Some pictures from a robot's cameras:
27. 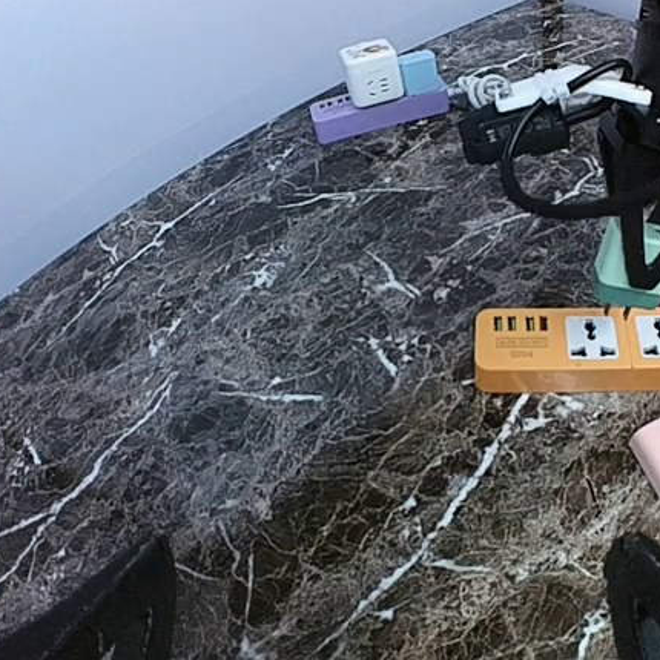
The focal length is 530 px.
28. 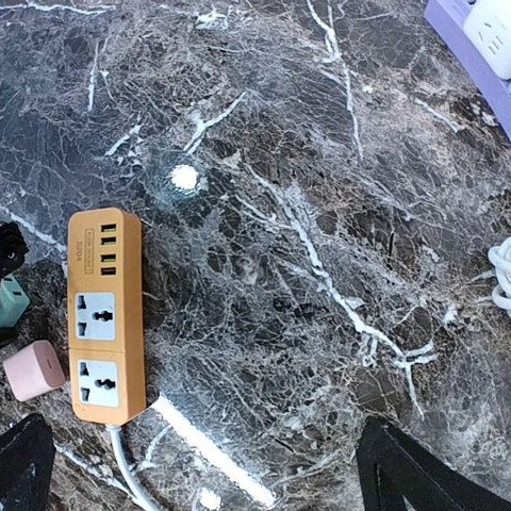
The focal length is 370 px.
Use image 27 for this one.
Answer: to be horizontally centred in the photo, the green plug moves left.
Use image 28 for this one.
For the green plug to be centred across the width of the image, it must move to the right.
